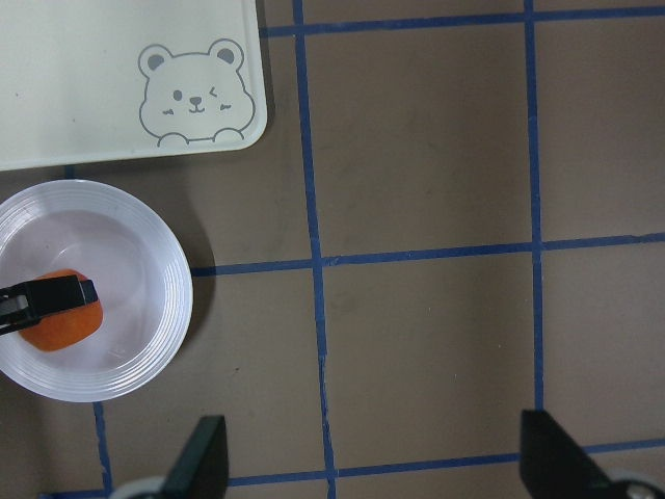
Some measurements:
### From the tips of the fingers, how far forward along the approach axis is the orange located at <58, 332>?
Around 0.25 m

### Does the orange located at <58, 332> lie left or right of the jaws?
Left

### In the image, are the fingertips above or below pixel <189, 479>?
Above

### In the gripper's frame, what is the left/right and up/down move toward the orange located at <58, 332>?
0.25 m left; 0.04 m down

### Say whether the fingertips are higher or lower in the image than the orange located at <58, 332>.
Lower

